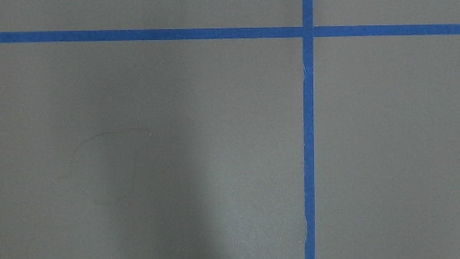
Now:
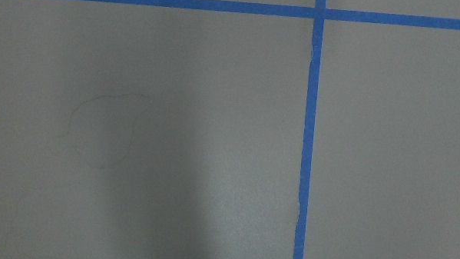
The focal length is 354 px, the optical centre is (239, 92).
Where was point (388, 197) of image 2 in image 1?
[394, 205]
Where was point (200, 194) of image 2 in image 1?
[206, 221]
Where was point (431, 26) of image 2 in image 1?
[420, 33]
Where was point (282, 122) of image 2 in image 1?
[282, 142]
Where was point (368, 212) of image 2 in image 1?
[375, 222]
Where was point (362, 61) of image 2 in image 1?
[354, 75]
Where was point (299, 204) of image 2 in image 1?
[305, 222]
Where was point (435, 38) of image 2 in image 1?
[424, 45]
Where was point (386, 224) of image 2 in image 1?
[394, 233]
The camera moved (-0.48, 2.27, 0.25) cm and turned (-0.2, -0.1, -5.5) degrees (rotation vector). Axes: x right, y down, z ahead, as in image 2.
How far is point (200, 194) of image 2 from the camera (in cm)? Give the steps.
Match in image 1: (206, 221)
Lens distortion: small
Without the rotation = (206, 221) rotated by (0.2, 0.1, 5.5) degrees = (195, 216)
Disparity in y = 216 - 194 = 22 px
Pixels from centre = 216 - 92 = 124 px
Depth = (focal length * move down - pixels from centre * move ahead) / disparity = (354 * 2.27 - 124 * 0.25) / 22 = (803.58 - 31) / 22 = 772.58 / 22 = 35.1 cm
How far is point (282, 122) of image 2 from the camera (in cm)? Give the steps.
Match in image 1: (282, 142)
Lens distortion: small
Without the rotation = (282, 142) rotated by (0.2, 0.1, 5.5) degrees = (278, 145)
Disparity in y = 145 - 122 = 23 px
Pixels from centre = 145 - 92 = 53 px
Depth = (focal length * move down - pixels from centre * move ahead) / disparity = (354 * 2.27 - 53 * 0.25) / 23 = (803.58 - 13.25) / 23 = 790.33 / 23 = 34.4 cm
